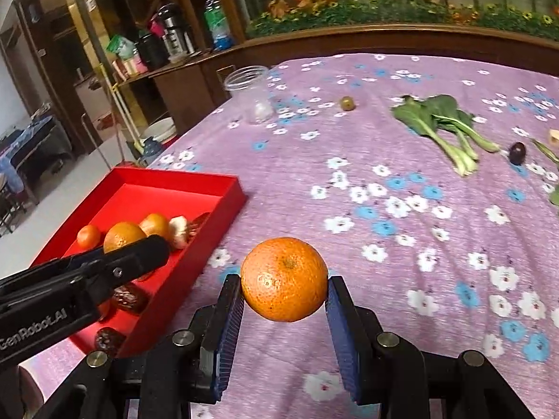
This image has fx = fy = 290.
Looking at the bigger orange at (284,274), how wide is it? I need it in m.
approximately 0.035 m
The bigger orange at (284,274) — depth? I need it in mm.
approximately 109 mm
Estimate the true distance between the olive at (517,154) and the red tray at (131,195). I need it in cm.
approximately 52.0 cm
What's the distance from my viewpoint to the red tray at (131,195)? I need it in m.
approximately 0.392 m
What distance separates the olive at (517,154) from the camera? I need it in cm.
approximately 25.7 cm
